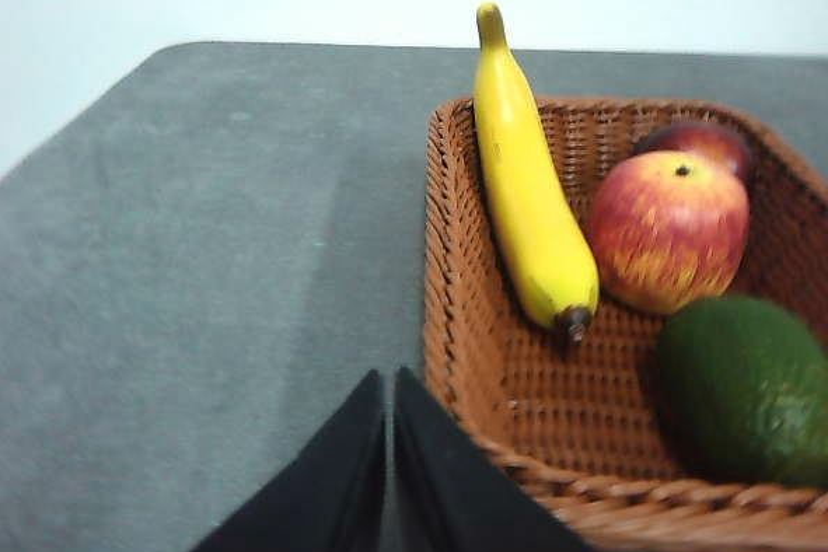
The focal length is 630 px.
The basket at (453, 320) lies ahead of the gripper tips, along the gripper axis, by 9.6 centimetres.
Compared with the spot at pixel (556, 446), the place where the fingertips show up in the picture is higher.
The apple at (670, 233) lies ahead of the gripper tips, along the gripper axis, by 15.5 centimetres.
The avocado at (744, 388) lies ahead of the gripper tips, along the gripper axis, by 7.5 centimetres.
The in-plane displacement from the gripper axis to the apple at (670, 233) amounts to 12.1 centimetres to the right and 2.5 centimetres down.
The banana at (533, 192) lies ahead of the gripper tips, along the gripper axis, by 20.2 centimetres.
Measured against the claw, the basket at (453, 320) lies right.
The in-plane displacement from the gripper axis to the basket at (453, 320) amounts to 2.1 centimetres to the right and 3.7 centimetres down.
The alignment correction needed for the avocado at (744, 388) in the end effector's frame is 11.6 centimetres to the right and 5.0 centimetres down.
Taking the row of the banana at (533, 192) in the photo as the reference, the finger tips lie below it.
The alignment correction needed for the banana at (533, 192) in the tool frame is 7.1 centimetres to the right and 2.1 centimetres down.
